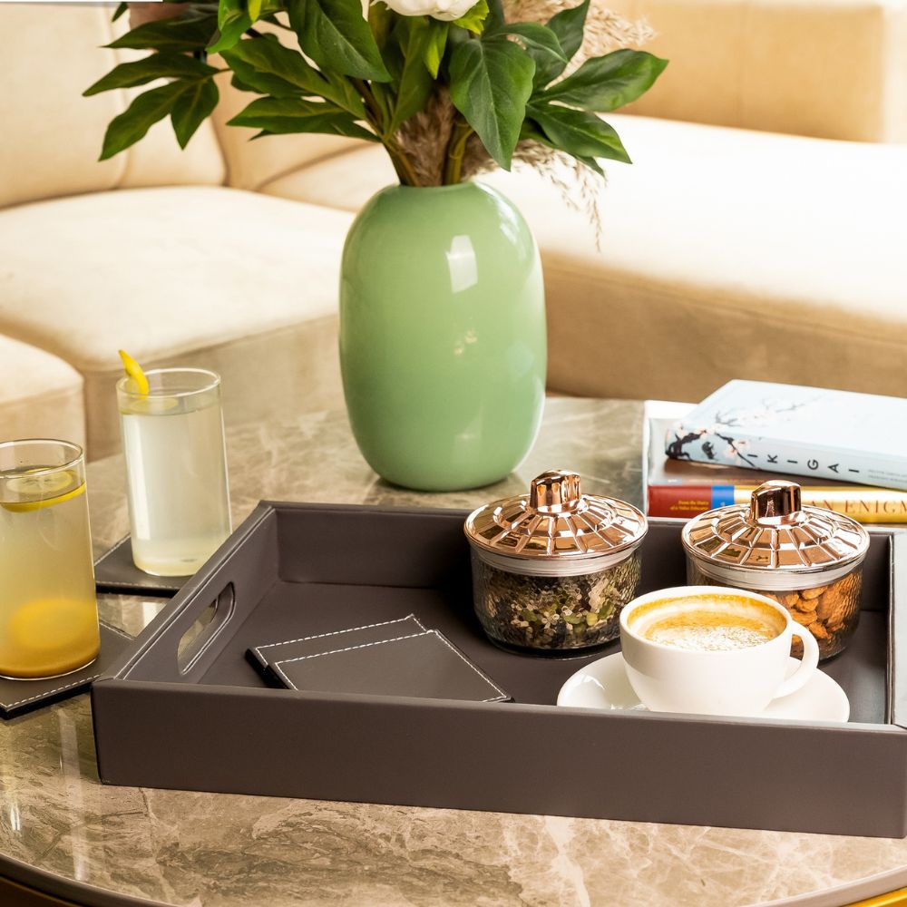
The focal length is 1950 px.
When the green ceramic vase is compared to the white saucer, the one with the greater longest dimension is the green ceramic vase.
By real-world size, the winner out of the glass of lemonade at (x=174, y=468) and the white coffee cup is the glass of lemonade.
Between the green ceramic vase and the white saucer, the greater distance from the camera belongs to the green ceramic vase.
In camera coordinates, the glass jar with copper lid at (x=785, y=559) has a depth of 1035 mm.
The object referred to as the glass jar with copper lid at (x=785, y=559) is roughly 96 mm long.
